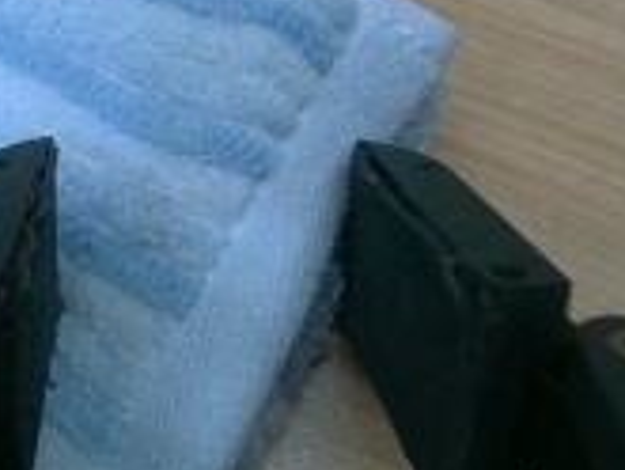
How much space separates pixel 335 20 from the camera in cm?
10.4

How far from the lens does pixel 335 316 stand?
0.356 feet

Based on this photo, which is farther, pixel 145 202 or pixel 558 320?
pixel 145 202

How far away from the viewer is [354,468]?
0.106 meters

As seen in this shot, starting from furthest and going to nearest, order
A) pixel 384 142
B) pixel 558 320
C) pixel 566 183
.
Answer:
pixel 566 183 > pixel 384 142 > pixel 558 320

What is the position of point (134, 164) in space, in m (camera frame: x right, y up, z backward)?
(-0.022, 0.009, -0.101)

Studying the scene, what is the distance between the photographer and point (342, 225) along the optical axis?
0.094m

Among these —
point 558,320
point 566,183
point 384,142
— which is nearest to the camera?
point 558,320

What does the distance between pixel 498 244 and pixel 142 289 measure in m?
0.041

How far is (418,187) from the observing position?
83mm

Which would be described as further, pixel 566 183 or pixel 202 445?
pixel 566 183

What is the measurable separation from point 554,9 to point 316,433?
0.077 metres

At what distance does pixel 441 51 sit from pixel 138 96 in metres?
0.038

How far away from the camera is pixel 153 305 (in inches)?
3.71

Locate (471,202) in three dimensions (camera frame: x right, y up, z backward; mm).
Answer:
(14, 3, -83)

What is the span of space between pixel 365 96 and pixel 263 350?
1.31 inches

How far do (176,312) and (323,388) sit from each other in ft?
0.081

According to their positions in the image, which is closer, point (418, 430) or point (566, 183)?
point (418, 430)

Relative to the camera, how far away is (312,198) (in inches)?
3.73

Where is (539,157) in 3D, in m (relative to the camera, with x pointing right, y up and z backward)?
(0.031, 0.011, -0.126)

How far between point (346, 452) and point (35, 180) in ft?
0.170

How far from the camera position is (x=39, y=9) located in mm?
110

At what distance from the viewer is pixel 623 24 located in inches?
5.41
